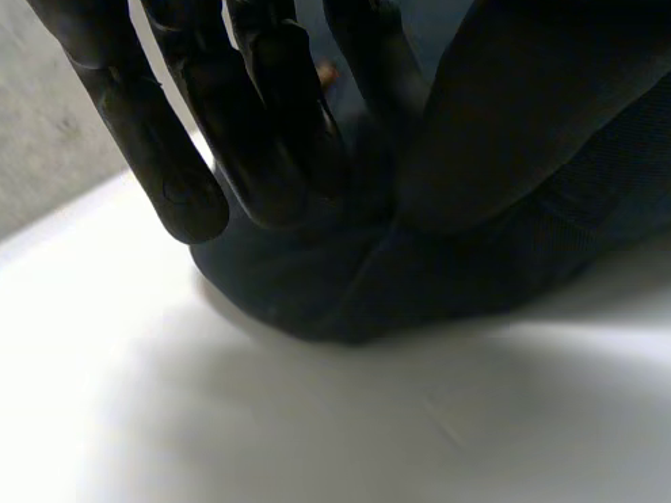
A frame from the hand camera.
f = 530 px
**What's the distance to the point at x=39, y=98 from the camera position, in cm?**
Roughly 57.1 cm from the viewpoint.

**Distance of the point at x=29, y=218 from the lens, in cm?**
Estimated at 56.6 cm.

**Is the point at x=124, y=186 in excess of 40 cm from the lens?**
yes

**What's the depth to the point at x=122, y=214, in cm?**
Estimated at 40.1 cm.

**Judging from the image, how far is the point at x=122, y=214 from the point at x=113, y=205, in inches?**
It's about 2.4 in.

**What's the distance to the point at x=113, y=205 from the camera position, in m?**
About 0.454 m.

